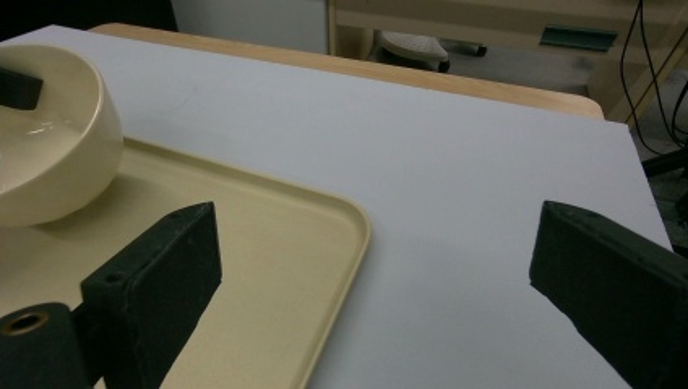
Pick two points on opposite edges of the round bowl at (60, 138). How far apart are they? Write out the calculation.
Physical size ~ 11.2 cm
Opposite edges: (61, 49), (61, 216)
Size in pixels = 216 - 49 = 167 px
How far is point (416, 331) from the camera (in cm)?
19.5
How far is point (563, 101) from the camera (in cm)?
42.5
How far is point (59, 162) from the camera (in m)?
0.195
